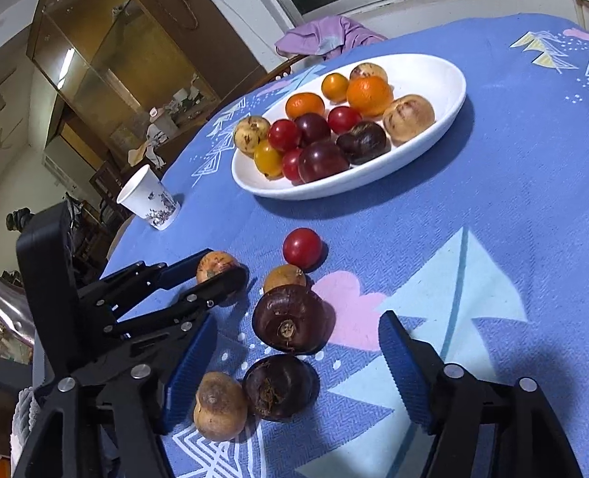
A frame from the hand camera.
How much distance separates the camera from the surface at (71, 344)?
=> 10.7 cm from the camera.
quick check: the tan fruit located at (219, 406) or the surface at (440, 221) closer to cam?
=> The tan fruit located at (219, 406), by the look of it.
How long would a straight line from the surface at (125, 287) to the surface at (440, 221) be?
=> Approximately 23.5 cm.
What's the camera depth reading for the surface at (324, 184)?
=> Looks like 18.2 cm.
